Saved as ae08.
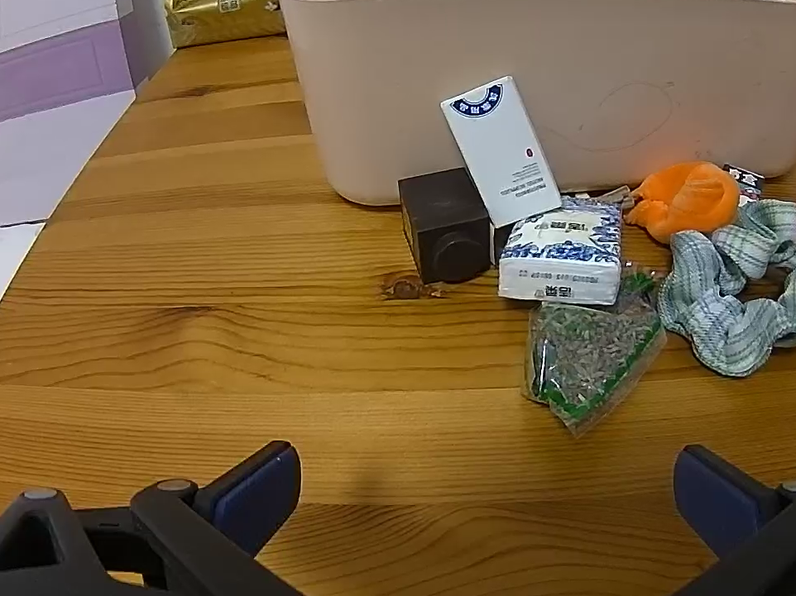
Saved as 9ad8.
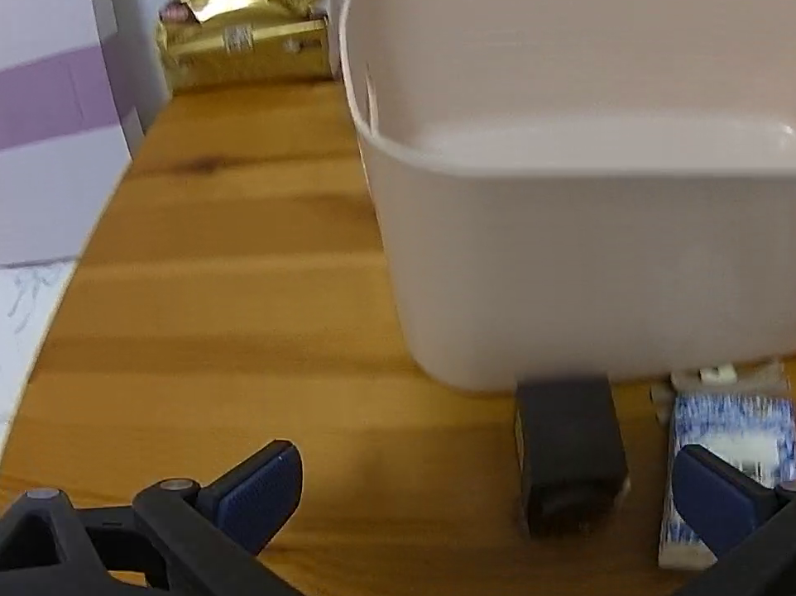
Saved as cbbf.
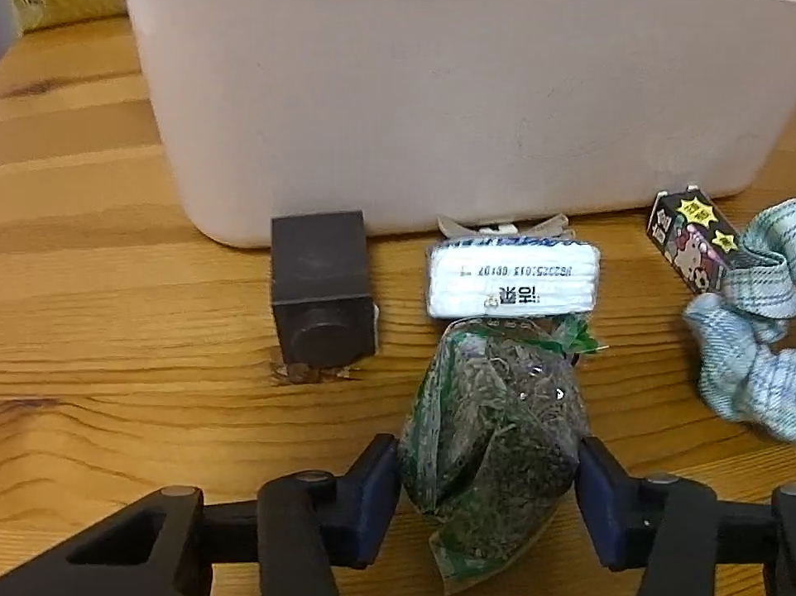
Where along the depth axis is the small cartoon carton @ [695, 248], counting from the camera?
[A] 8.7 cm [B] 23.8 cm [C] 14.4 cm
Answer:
B
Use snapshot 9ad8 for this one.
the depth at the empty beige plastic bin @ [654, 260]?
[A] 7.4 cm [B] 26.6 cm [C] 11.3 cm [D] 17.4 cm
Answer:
D
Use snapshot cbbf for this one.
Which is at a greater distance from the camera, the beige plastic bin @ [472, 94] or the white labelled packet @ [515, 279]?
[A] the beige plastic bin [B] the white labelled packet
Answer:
A
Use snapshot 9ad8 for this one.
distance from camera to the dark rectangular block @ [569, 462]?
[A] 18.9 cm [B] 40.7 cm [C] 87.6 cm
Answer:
A
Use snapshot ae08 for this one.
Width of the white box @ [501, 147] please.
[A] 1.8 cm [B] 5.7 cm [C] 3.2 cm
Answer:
C
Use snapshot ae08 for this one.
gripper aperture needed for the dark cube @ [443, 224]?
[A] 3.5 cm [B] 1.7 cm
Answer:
A
